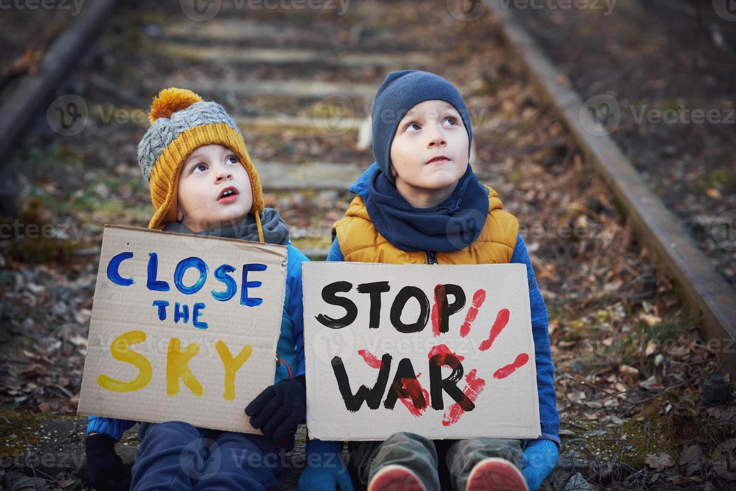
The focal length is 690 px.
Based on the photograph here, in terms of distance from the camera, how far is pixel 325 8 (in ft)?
27.7

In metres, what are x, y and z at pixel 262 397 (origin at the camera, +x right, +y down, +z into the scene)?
(-0.34, 0.49, 2.24)

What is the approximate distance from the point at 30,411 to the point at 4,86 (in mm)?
3125

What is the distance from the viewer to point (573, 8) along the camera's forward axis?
7781mm

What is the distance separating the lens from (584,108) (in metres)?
5.22

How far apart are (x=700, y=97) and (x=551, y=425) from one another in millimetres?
4183

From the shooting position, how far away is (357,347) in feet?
7.63

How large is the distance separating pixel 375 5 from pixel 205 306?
7.06 metres

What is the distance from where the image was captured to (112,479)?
2.32m

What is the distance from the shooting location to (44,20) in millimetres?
6617

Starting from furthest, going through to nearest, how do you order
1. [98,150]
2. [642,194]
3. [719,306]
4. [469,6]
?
[469,6] > [98,150] > [642,194] > [719,306]

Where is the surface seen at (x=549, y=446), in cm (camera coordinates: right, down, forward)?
(60, 67, 231)

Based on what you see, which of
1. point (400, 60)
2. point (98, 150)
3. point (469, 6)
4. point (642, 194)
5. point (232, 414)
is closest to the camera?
point (232, 414)

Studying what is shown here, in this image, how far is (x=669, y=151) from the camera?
501cm

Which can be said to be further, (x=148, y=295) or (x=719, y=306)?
(x=719, y=306)

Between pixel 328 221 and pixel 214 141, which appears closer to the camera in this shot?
pixel 214 141

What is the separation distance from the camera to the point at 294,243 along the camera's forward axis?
13.5ft

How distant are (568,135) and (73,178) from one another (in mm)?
3582

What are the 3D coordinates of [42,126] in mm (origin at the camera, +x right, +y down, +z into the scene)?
(-2411, -884, 5133)

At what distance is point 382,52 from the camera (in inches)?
282

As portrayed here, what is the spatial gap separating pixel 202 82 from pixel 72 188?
6.41 ft

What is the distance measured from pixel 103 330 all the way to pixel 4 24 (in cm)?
534

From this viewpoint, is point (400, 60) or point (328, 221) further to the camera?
point (400, 60)
